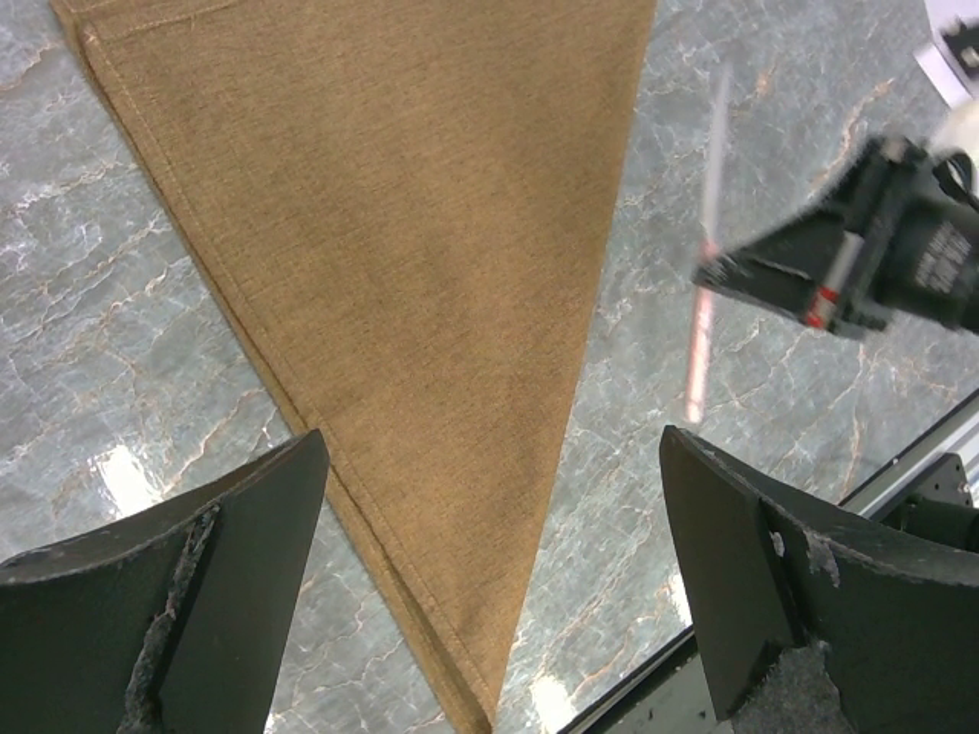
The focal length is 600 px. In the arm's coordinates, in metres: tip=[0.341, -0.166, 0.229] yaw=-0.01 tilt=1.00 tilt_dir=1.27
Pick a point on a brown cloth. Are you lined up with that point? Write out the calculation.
Brown cloth: at (386, 176)
Spot straight below the gripper: (343, 421)
Gap right in the picture ≈ 0.022 m
Gap up in the picture ≈ 0.146 m
Picture right, in the arm's axes = (cos(yaw), sin(yaw)) = (cos(-0.01), sin(-0.01)) = (1.000, -0.010)
Picture up, in the arm's axes = (-sin(yaw), cos(yaw)) = (0.010, 1.000)
Move = gap right × picture right + gap up × picture up = 0.022 × (1.000, -0.010) + 0.146 × (0.010, 1.000) = (0.023, 0.146) m
New position = tip + move = (0.341, -0.166) + (0.023, 0.146) = (0.364, -0.020) m
Length of the move = √(0.023² + 0.146²) = 0.148 m
Lined up (within 0.02 m)? 0.148 ≥ 0.02, so no
